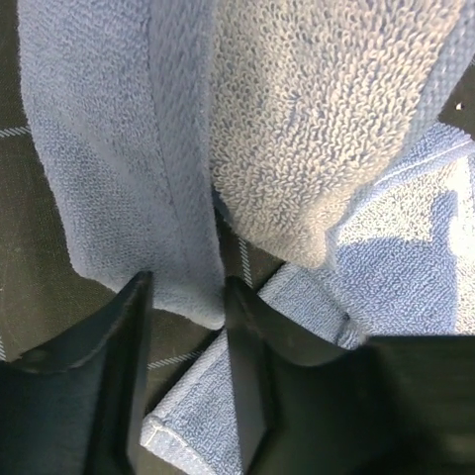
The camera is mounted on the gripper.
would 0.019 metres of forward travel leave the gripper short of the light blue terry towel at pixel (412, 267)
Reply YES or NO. NO
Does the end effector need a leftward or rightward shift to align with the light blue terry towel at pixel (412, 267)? right
